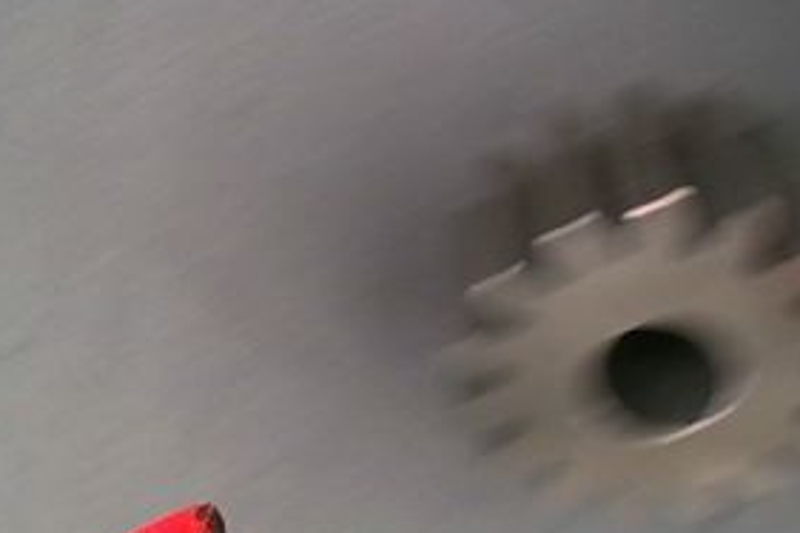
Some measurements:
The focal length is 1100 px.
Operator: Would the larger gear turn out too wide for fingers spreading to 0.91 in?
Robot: Yes
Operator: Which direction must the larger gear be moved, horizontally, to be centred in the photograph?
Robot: left
